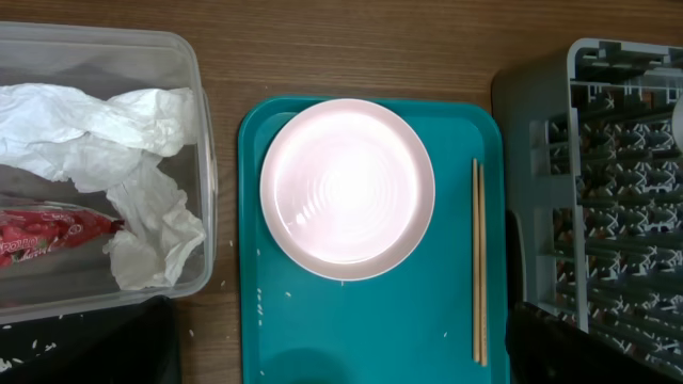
[INFO] gripper aim correction toward the teal tray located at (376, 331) (mm; count left and up as positive): [-37, -233]
[INFO] the red wrapper offset left or right of the jaws (mm; use signs: + is left): 209
[INFO] the larger pale plate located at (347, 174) offset from gripper (L/R) (mm; use signs: + is left): -5
[INFO] distance from camera to the larger pale plate (mm): 376
